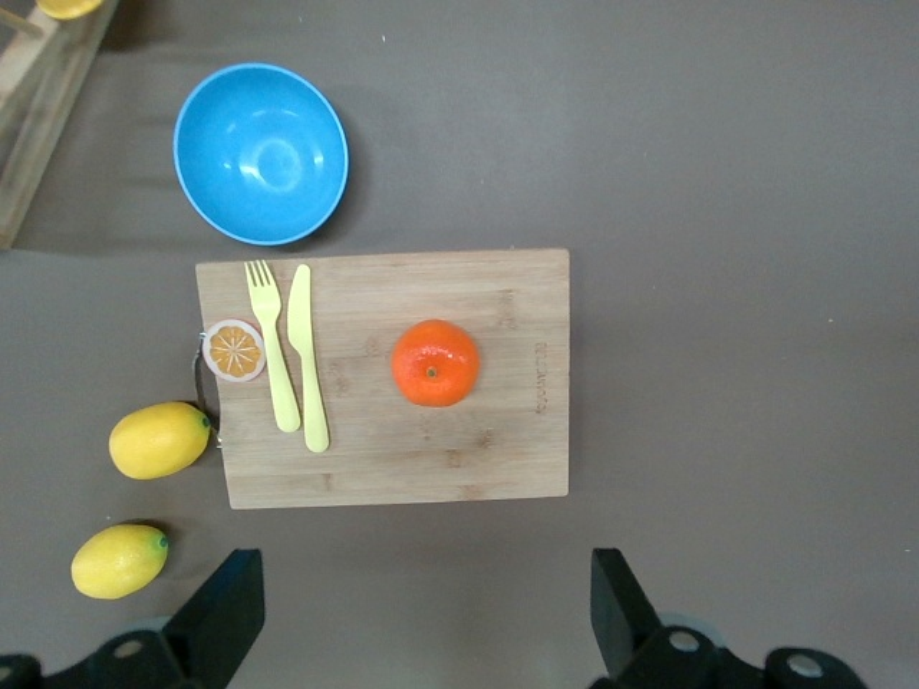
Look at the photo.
(1) in gripper frame, up/down to the orange at pixel (435, 355)?
1. 3cm down
2. 3cm up
Solution: 2
(2) Looking at this frame, how far are the fingertips from the cutting board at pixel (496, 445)?
1. 75cm
2. 52cm
3. 26cm
4. 37cm
Solution: 4
(3) Tool tip moves 13cm along its heading. Still short of the orange at pixel (435, 355) afterwards?
1. Yes
2. No
Solution: 1
